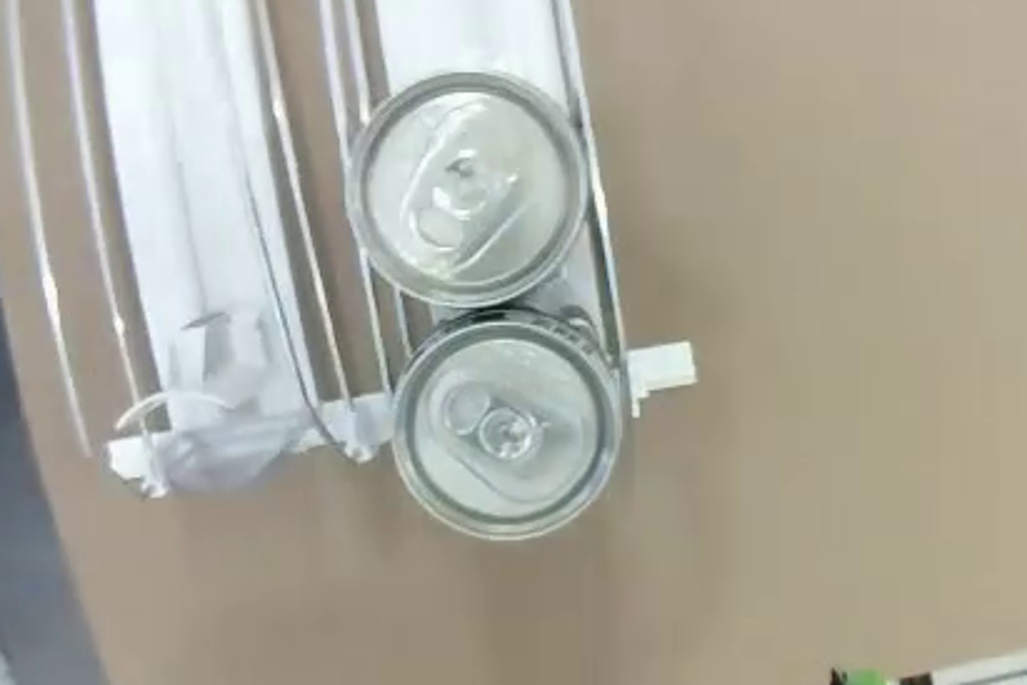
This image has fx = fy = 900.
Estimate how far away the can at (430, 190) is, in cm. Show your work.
Actual size ≈ 5.5 cm
Opposite edges: (348, 190), (585, 190)
Apparent size = 585 − 348 = 237 px
Depth = focal length × actual size / apparent size = 900 × 5.5 / 237 = 20.9 cm
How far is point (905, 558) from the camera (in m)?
0.385
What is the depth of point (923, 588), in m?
0.390
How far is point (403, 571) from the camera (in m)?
0.383
